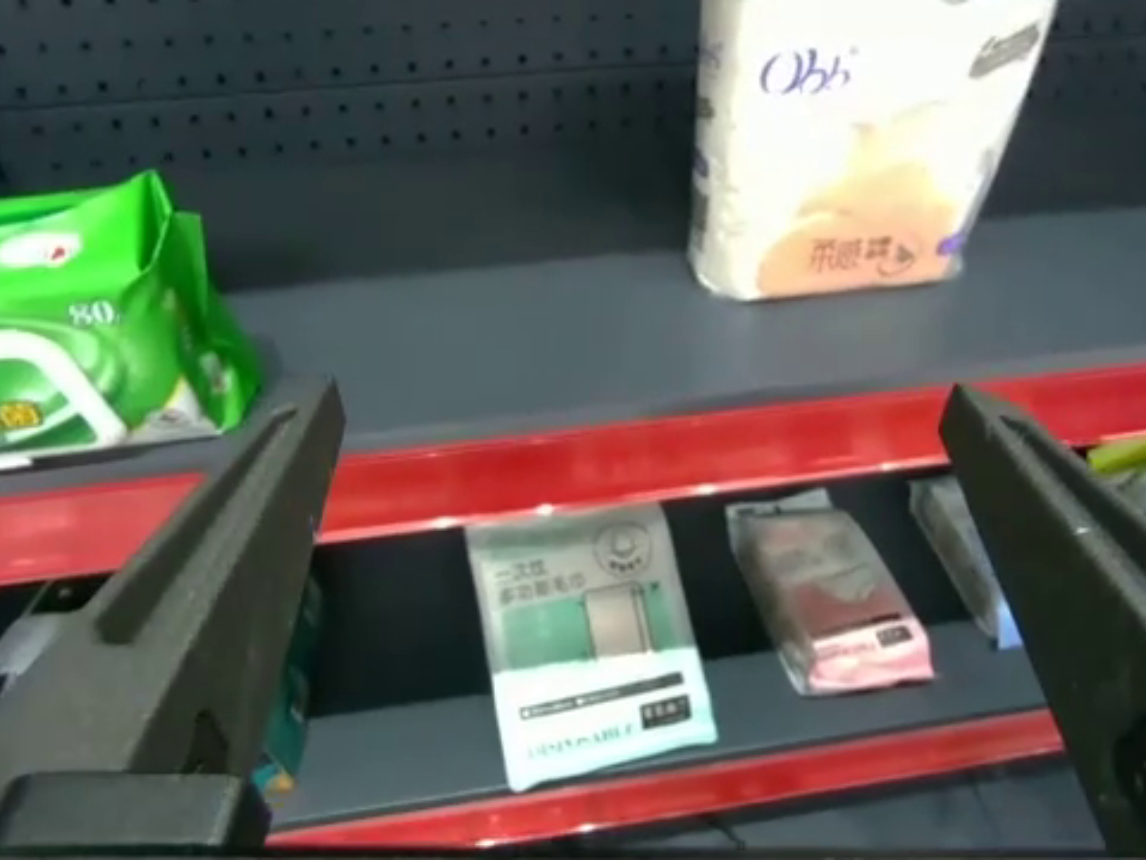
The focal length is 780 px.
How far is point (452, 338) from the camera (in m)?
0.409
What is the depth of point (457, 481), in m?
0.361
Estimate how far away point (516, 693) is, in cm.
65.7
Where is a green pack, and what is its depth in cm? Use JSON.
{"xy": [34, 338], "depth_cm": 29.0}
